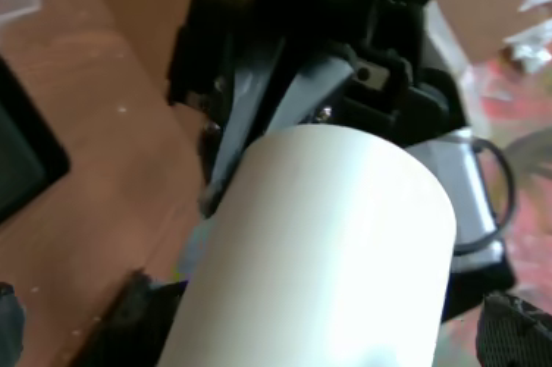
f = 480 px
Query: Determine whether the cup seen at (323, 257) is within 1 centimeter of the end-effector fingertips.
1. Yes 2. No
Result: 2
